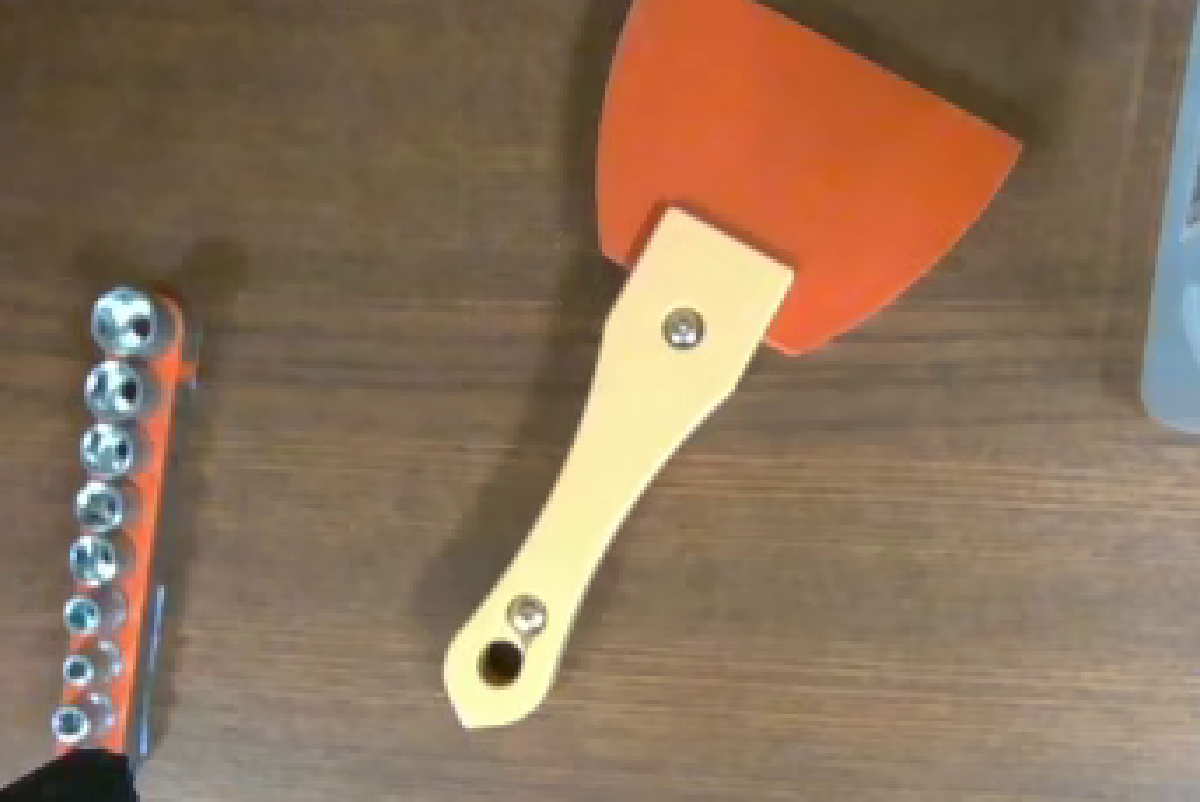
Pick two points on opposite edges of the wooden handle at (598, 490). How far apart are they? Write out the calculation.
True size ~ 12.7 cm
Endpoints: (473, 726), (732, 241)
Apparent size = sqrt((732 - 473)**2 + (726 - 241)**2) = 550 px
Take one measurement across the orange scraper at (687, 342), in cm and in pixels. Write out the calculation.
True size ~ 17.7 cm
Endpoints: (487, 725), (839, 52)
Apparent size = sqrt((839 - 487)**2 + (725 - 52)**2) = 759 px
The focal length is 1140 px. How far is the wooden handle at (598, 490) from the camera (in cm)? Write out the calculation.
Depth = focal length * true size / apparent size = 1140 * 12.7 / 550 = 26.3 cm
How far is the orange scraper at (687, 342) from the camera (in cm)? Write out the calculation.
Depth = focal length * true size / apparent size = 1140 * 17.7 / 759 = 26.6 cm
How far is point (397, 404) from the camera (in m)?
0.282
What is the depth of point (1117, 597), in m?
0.273
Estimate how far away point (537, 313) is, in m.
0.282
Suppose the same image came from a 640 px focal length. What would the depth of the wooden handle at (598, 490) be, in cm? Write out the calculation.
Depth = focal length * true size / apparent size = 640 * 12.7 / 550 = 14.8 cm
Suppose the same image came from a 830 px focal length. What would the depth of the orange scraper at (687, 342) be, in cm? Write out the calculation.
Depth = focal length * true size / apparent size = 830 * 17.7 / 759 = 19.4 cm
